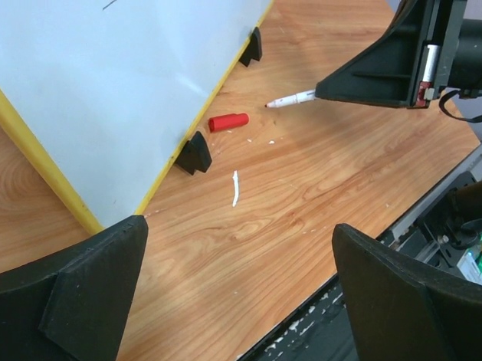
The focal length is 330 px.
[request] Does the red marker cap seen at (226,122) sit sideways between the white marker seen at (305,96) and the image's right edge?
[reply] no
[request] Which direction should a lid resting on the white marker seen at (305,96) be shifted in the image to cover the red marker cap seen at (226,122) instead, left or right?
[reply] left
[request] If y increases upward from the bottom of the image, is the y of the small white scrap seen at (235,175) minus the y of the white marker seen at (305,96) negative or positive?
[reply] negative
